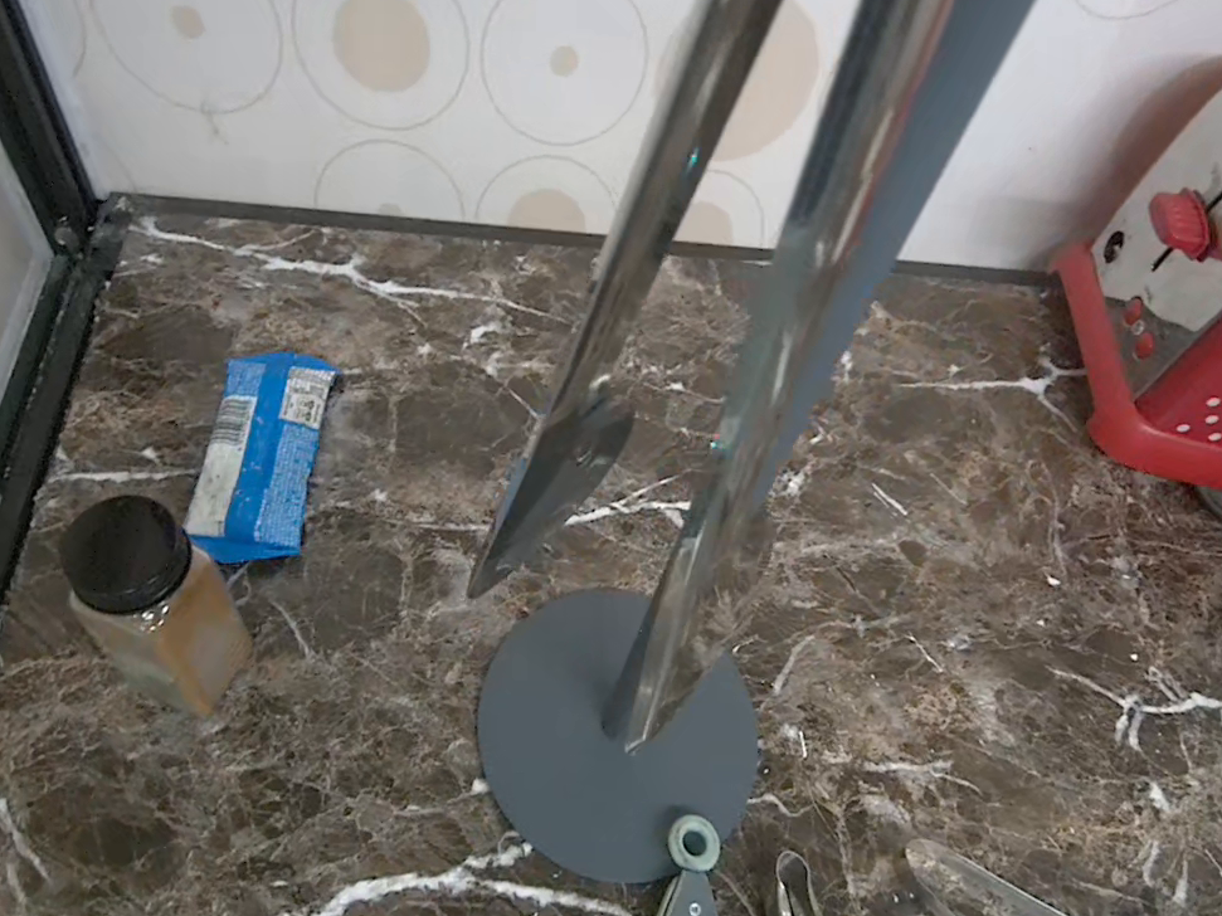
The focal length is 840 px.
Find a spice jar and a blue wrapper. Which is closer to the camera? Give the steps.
Spice jar: pixel (151, 599), depth: about 31.5 cm
Blue wrapper: pixel (243, 521), depth: about 43.2 cm
Comparison: 31.5 < 43.2
Closer to the camera: spice jar
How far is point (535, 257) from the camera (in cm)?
57.4
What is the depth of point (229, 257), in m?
0.536
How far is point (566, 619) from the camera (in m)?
0.439
